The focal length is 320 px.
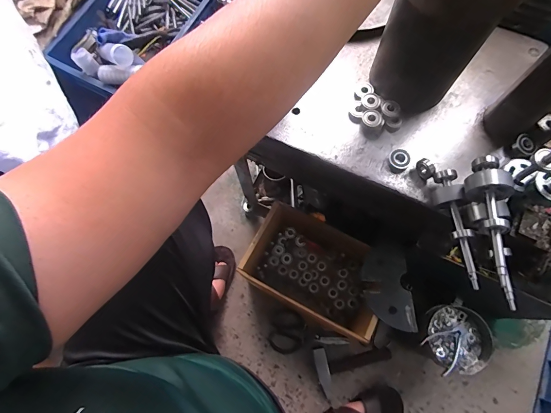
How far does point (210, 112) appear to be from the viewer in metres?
0.213

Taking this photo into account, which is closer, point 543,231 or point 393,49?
point 393,49

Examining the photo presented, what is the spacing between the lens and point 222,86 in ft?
0.680

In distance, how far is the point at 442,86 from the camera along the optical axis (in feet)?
1.627

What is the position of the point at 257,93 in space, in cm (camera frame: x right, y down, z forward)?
(-1.2, -7.9, 22.3)

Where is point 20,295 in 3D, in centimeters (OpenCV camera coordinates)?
(-13.3, 4.6, 16.7)

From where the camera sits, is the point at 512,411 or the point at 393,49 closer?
the point at 393,49

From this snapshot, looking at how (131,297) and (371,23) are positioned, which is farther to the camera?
(371,23)

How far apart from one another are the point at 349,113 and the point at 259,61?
354mm

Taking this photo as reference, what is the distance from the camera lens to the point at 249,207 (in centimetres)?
94.3

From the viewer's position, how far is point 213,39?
0.208 metres

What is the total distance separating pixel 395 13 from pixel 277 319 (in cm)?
72.1

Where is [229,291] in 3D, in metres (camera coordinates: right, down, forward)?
(-0.128, 0.236, 0.892)

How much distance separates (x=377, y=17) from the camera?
566 mm

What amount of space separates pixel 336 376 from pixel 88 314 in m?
0.761

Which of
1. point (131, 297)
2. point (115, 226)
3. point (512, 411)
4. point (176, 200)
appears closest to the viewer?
point (115, 226)

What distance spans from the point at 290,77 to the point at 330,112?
0.320m

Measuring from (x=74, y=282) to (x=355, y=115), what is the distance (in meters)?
0.462

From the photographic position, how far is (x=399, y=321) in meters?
0.648

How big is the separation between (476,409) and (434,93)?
0.783 meters

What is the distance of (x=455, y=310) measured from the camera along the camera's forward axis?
2.282ft

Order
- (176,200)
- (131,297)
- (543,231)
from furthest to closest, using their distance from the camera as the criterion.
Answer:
(543,231) → (131,297) → (176,200)

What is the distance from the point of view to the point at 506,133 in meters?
0.495
